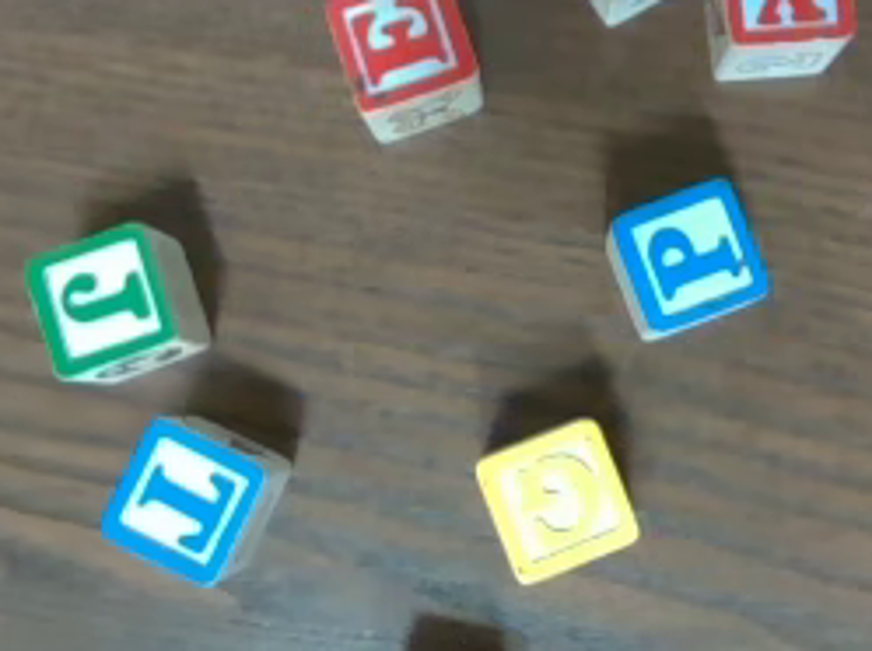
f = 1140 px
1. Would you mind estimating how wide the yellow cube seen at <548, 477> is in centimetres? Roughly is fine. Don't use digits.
Three centimetres
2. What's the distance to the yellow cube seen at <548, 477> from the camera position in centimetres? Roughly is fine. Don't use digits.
Twenty-six centimetres
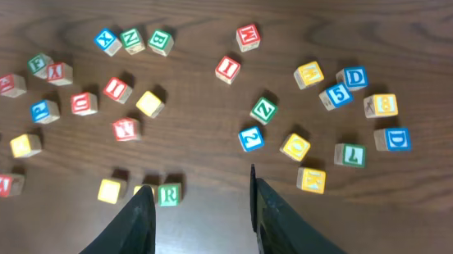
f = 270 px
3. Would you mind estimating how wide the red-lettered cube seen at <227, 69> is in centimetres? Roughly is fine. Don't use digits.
Three centimetres
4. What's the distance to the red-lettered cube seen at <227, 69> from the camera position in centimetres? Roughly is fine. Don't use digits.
Forty-one centimetres
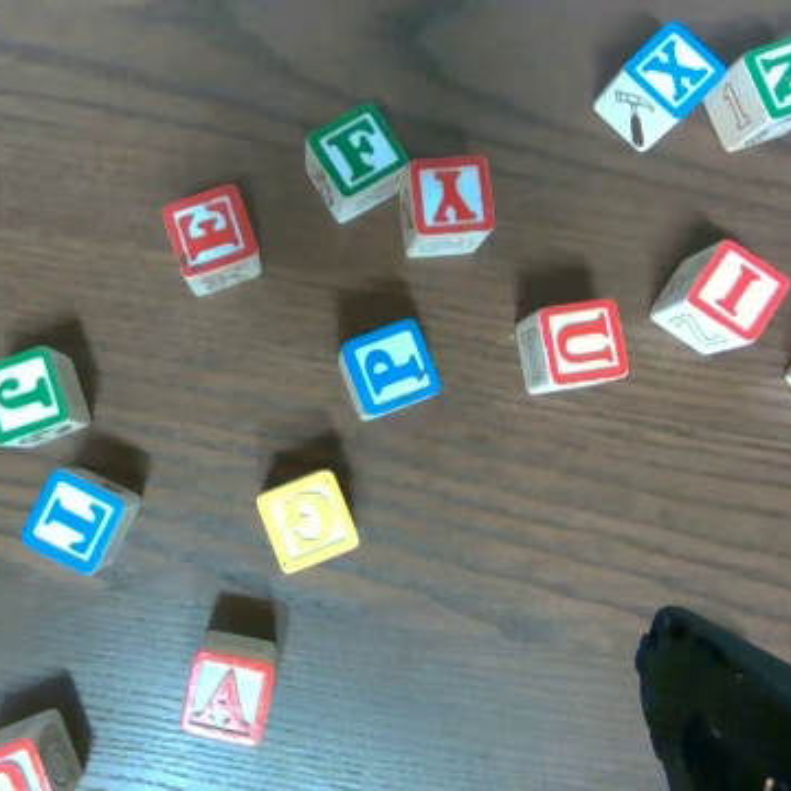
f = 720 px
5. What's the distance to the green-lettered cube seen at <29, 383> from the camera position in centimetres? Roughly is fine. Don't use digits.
Twenty-seven centimetres
